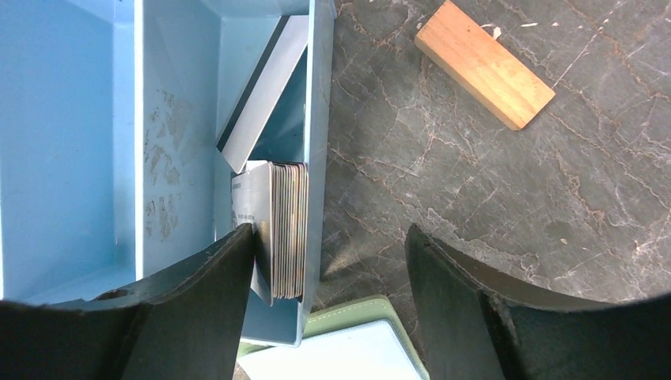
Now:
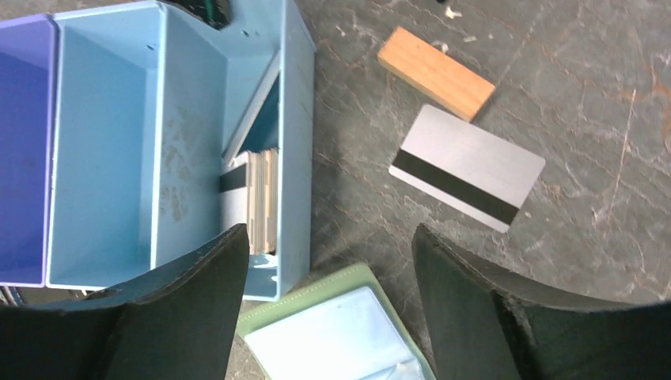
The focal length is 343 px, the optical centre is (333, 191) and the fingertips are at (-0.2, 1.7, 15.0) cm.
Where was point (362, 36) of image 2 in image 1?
[396, 4]
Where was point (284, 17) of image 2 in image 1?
out of view
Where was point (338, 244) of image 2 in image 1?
[347, 255]
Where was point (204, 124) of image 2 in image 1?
[194, 107]
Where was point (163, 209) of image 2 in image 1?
[149, 228]
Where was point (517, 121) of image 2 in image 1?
[570, 134]
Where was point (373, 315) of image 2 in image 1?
[388, 346]
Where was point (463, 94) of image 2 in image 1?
[515, 98]
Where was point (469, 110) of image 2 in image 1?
[519, 118]
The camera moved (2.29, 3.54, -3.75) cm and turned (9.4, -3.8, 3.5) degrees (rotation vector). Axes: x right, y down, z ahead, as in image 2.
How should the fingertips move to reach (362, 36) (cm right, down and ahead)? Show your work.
Same point in image 1: (396, 4)
Lens distortion: small
Corrected for the turn = (396, 4) rotated by (-9.4, 3.8, -3.5) degrees = (405, 66)
Shift in x = 405 - 362 = 43 px
Pixels from centre = 405 - 333 = 72 px
Depth = (focal length * move right - pixels from centre * move ahead) / shift = (343 * 2.29 - 72 * (-3.75)) / 43 = (785.47 - (-270)) / 43 = 1055.47 / 43 = 24.5 cm
Right of the camera = (x - centre x) * depth / focal length = (362 - 333) * 24.5 / 343 = 2.1 cm
Down from the camera = (y - centre y) * depth / focal length = (36 - 191) * 24.5 / 343 = -11.1 cm
Offset = (right, down, depth) - fingertips = (2.1, -11.1, 24.5) - (-0.2, 1.7, 15.0) = (2.3, -12.8, 9.5) cm
Would closing now pinch that exact spot? no
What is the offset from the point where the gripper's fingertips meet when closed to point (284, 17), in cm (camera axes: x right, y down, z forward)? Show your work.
Same point in image 1: out of view, so can't triangulate
Estimated depth: about 17.8 cm
Right of the camera = (x - centre x) * depth / focal length = (284 - 333) * 17.8 / 343 = -2.5 cm
Down from the camera = (y - centre y) * depth / focal length = (17 - 191) * 17.8 / 343 = -9.0 cm
Offset = (right, down, depth) - fingertips = (-2.5, -9.0, 17.8) - (-0.2, 1.7, 15.0) = (-2.3, -10.7, 2.8) cm
Would closing now pinch that exact spot? no
